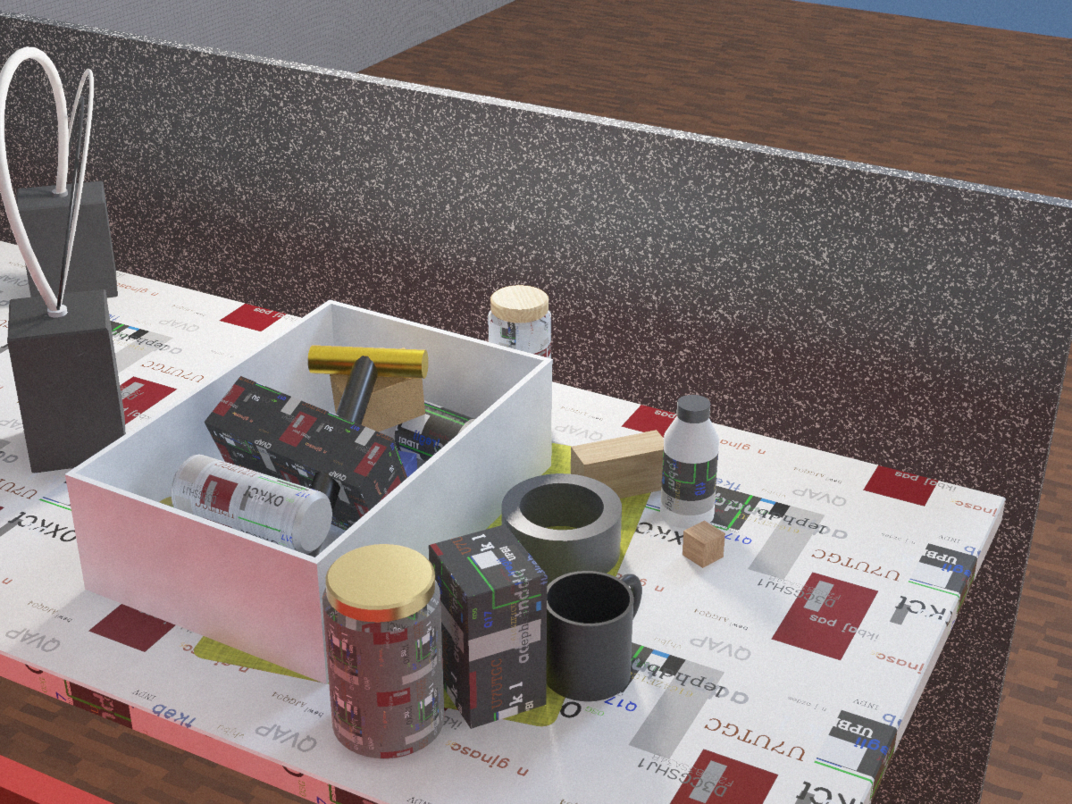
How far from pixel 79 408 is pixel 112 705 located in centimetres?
36.5

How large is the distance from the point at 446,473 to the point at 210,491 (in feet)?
0.66

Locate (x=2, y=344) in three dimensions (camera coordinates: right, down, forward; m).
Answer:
(-0.606, -0.065, 1.772)

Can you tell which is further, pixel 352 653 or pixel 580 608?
pixel 580 608

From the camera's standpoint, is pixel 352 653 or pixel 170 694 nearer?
pixel 352 653

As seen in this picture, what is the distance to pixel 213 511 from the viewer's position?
4.251 feet

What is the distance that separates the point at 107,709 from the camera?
1.26 m

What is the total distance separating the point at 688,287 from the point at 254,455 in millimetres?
596

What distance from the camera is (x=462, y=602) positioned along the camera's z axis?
1.17 meters

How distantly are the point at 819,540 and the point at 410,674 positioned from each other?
18.36 inches

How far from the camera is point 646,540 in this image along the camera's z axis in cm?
144.3

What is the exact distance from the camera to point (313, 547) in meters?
1.28

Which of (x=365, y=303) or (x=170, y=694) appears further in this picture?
(x=365, y=303)

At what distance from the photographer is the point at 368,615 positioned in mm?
1119

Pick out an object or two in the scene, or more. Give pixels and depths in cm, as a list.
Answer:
- box (305, 447): 137.1 cm
- can (252, 503): 127.7 cm

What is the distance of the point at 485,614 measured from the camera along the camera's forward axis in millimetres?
1170

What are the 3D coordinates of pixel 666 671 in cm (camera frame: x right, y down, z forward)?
(10.7, 22.1, 128.1)

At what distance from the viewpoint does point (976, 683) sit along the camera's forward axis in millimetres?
1839
